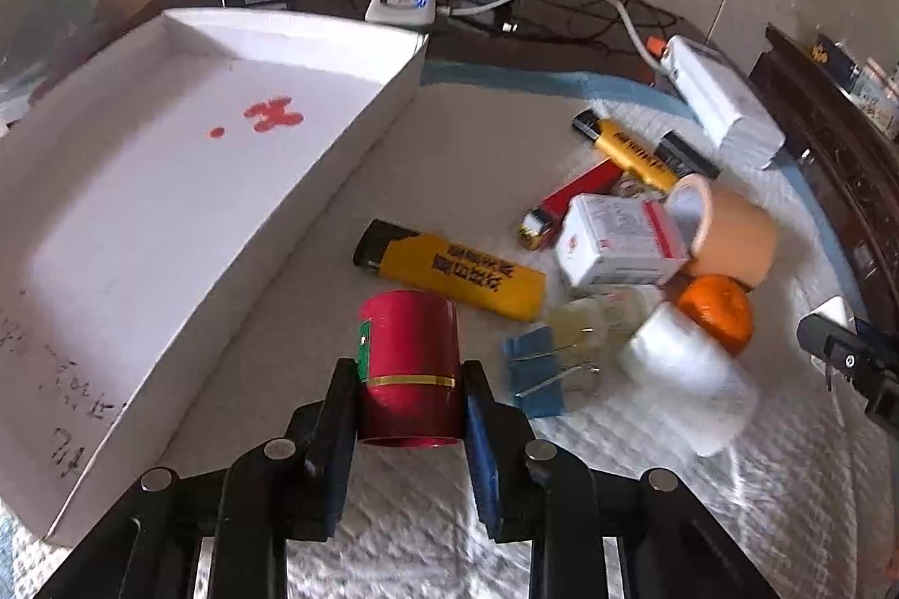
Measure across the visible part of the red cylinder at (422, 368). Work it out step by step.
Actual size ≈ 2.7 cm
Edges: (359, 368), (459, 368)
Size in the image = 459 - 359 = 100 px
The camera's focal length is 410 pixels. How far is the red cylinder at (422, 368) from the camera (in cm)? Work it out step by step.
Distance from the camera = focal length * actual size / size in the image = 410 * 2.7 / 100 = 11.1 cm
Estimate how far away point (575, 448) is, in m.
0.135
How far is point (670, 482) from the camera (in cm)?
6.4
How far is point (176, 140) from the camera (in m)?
0.217
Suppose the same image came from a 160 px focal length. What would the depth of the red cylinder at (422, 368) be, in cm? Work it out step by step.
Distance from the camera = focal length * actual size / size in the image = 160 * 2.7 / 100 = 4.3 cm
